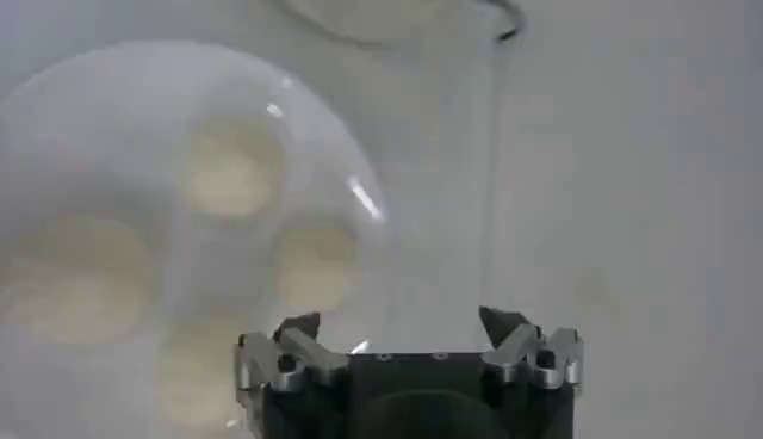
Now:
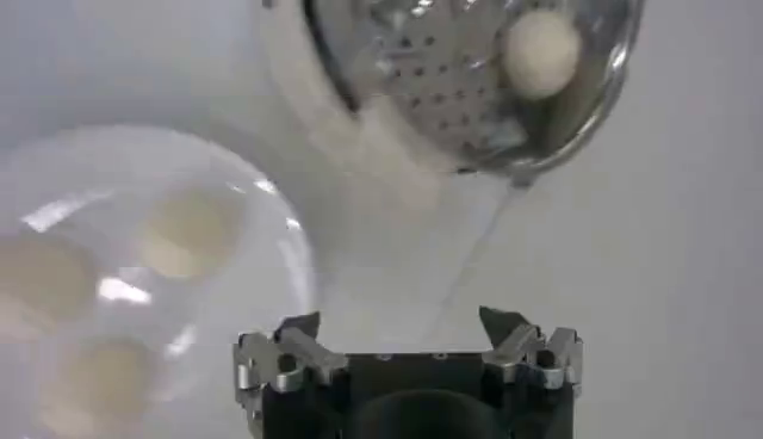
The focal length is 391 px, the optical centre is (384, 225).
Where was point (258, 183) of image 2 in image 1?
[281, 83]
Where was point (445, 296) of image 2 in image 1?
[488, 170]
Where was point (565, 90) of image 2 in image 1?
out of view
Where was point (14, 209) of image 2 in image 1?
[32, 185]
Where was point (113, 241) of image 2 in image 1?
[158, 197]
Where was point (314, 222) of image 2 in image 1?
[346, 125]
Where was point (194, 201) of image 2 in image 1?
[225, 126]
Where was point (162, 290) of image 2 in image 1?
[231, 239]
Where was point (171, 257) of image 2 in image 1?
[225, 199]
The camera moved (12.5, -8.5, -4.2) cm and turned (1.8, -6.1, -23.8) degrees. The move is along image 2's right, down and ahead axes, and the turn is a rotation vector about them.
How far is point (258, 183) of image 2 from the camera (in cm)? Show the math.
In image 1: (281, 83)
Lens distortion: small
Without the rotation = (281, 83) rotated by (-1.8, 6.1, 23.8) degrees = (386, 78)
Shift in x = 386 − 258 = 128 px
Pixels from centre = 386 − 384 = 2 px
Depth = (focal length × move right − pixels from centre × move ahead) ÷ shift = (391 × 12.5 − 2 × (-4.2)) ÷ 128 = (4887.5 − (-8.4)) ÷ 128 = 4895.9 ÷ 128 = 38.2 cm
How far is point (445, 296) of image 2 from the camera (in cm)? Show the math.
In image 1: (488, 170)
Lens distortion: small
Without the rotation = (488, 170) rotated by (-1.8, 6.1, 23.8) degrees = (544, 237)
Shift in x = 544 − 445 = 99 px
Pixels from centre = 544 − 384 = 160 px
Depth = (focal length × move right − pixels from centre × move ahead) ÷ shift = (391 × 12.5 − 160 × (-4.2)) ÷ 99 = (4887.5 − (-672)) ÷ 99 = 5559.5 ÷ 99 = 56.2 cm
